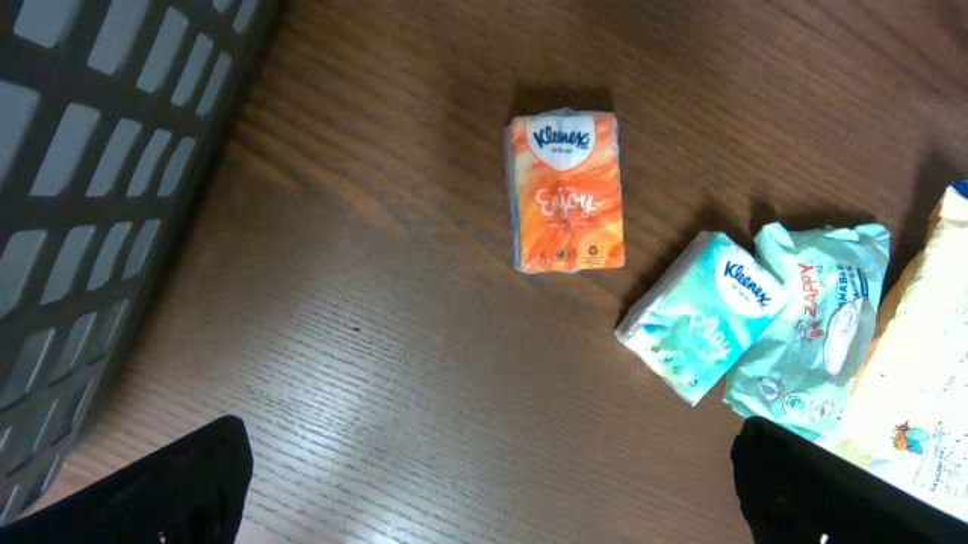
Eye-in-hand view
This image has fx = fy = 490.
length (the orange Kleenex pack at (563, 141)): 7.5 cm
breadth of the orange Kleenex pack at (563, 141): 5.3 cm
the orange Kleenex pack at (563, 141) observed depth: 23.0 cm
